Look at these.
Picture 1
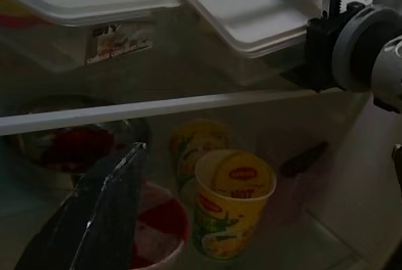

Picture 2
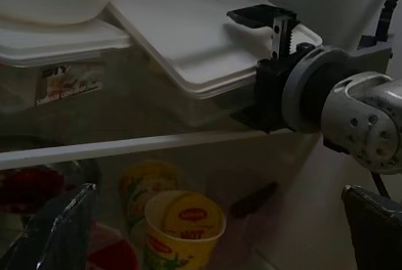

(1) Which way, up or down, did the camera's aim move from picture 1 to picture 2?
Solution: up
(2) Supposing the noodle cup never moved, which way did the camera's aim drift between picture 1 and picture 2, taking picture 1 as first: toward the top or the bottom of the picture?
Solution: the top
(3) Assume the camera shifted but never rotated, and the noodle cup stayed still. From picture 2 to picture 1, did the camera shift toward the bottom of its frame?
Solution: yes
